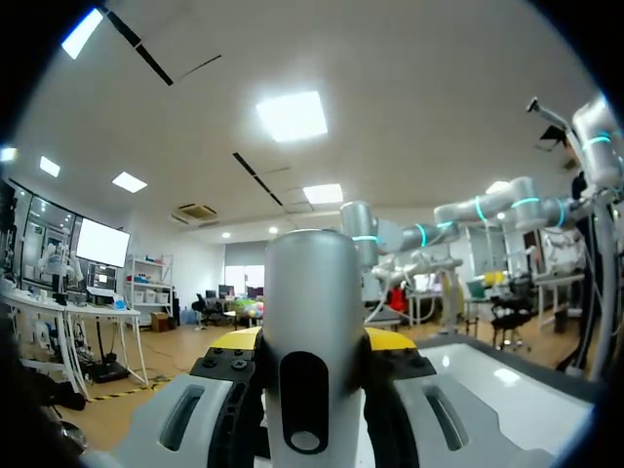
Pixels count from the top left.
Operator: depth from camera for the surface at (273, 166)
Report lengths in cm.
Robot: About 268.5 centimeters
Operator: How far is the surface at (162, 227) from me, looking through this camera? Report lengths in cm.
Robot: About 412.8 centimeters
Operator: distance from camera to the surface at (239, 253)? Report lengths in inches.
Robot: About 235.0 inches
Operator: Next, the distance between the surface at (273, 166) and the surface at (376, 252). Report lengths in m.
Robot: About 2.493 meters
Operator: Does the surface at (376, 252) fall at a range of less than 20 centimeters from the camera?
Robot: Nope
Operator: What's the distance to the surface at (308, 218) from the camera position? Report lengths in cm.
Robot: About 450.2 centimeters
